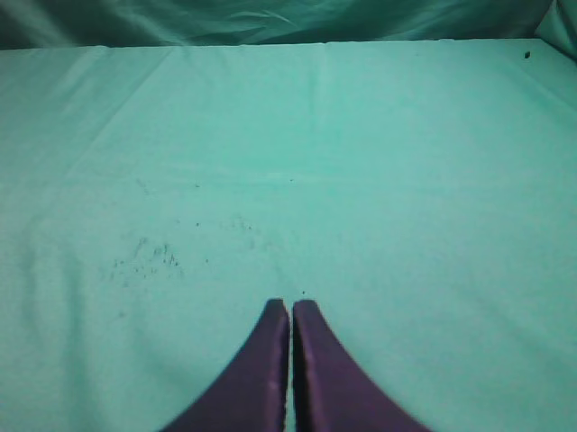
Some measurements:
I need to know: is the spot at x=27, y=30 over 38 centimetres from the camera? Yes or no?
Yes

Quick one: depth of the spot at x=272, y=329? Use cm. A rough figure will do. Say it as you would aloud.
Ten centimetres

Depth reading at the spot at x=199, y=355? Use cm. A rough figure will do. Say it as you would aloud.
Twenty-six centimetres

I'd like to know the distance between the spot at x=352, y=107 and the spot at x=27, y=30. Use cm. A rough figure will do. Say it as you would aloud.
Fifty-nine centimetres

Can you tell how far the spot at x=352, y=107 is from the camera? Use cm. A rough figure will do. Say it as you would aloud.
Forty-eight centimetres

how far away is the spot at x=448, y=136 from the camera in this shot
Use cm. A rough figure will do. Say it as you would aloud.
Forty-three centimetres

Check if the spot at x=136, y=91 is closer to camera than the spot at x=279, y=214. Yes or no?
No

